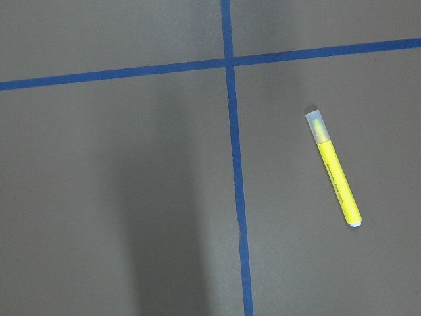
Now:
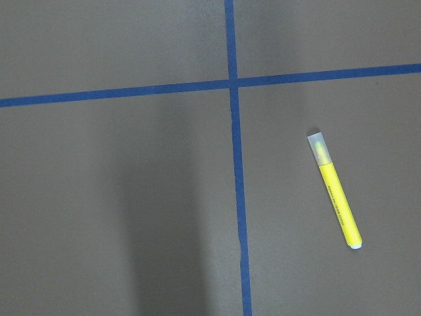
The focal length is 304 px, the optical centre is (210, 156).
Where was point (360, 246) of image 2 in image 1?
[359, 224]
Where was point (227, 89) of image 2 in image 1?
[223, 68]
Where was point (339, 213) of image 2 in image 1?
[338, 191]
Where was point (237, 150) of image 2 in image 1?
[234, 130]
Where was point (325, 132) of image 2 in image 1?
[323, 110]
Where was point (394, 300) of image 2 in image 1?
[395, 278]
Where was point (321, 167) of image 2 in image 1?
[320, 145]
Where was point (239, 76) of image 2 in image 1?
[234, 55]
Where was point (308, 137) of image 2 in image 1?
[306, 115]
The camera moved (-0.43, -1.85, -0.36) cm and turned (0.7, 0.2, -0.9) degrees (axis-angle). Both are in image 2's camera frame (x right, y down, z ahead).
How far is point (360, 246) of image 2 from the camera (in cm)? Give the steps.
In image 1: (359, 224)
Lens distortion: small
Corrected for the turn = (359, 224) rotated by (-0.7, -0.2, 0.9) degrees = (357, 230)
Disparity in y = 230 − 246 = -16 px
Pixels from centre = 230 − 156 = 74 px
Depth = (focal length × move down − pixels from centre × move ahead) ÷ disparity = (304 × (-1.85) − 74 × (-0.36)) ÷ (-16) = (-562.4 − (-26.64)) ÷ (-16) = -535.76 ÷ (-16) = 33.5 cm
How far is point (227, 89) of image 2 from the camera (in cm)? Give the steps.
In image 1: (223, 68)
Lens distortion: small
Corrected for the turn = (223, 68) rotated by (-0.7, -0.2, 0.9) degrees = (223, 72)
Disparity in y = 72 − 89 = -17 px
Pixels from centre = 72 − 156 = -84 px
Depth = (focal length × move down − pixels from centre × move ahead) ÷ disparity = (304 × (-1.85) − (-84) × (-0.36)) ÷ (-17) = (-562.4 − 30.24) ÷ (-17) = -592.64 ÷ (-17) = 34.9 cm
